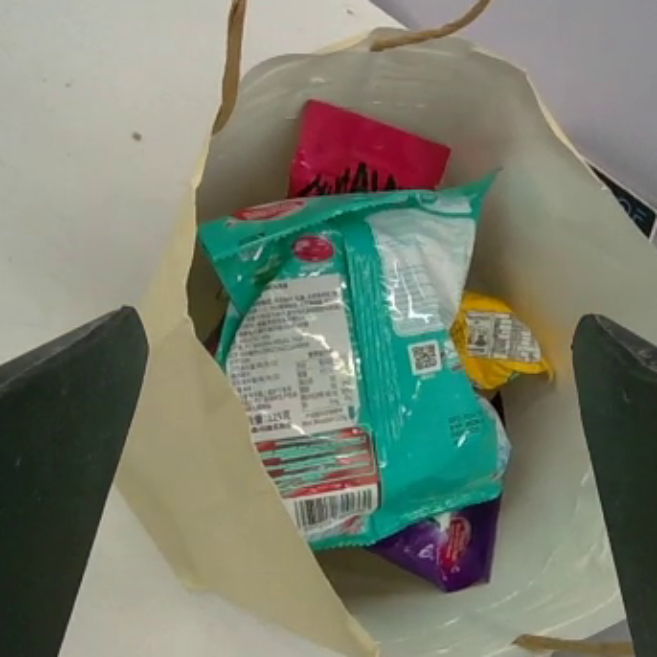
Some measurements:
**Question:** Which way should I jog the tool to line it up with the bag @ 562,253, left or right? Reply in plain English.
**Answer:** It's right for the bag @ 562,253.

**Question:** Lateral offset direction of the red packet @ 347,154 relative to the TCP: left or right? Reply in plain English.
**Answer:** Looks like left.

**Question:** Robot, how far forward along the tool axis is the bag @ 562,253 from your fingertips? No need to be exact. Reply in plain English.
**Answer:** Close to 13 cm.

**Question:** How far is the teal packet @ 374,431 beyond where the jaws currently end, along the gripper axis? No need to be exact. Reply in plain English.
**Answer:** The teal packet @ 374,431 is 5 cm ahead.

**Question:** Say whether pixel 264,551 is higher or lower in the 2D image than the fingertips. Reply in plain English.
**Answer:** In the 2D image, pixel 264,551 appears lower than the fingertips.

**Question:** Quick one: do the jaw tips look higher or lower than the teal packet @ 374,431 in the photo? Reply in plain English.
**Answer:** In the photo, the jaw tips appear higher than the teal packet @ 374,431.

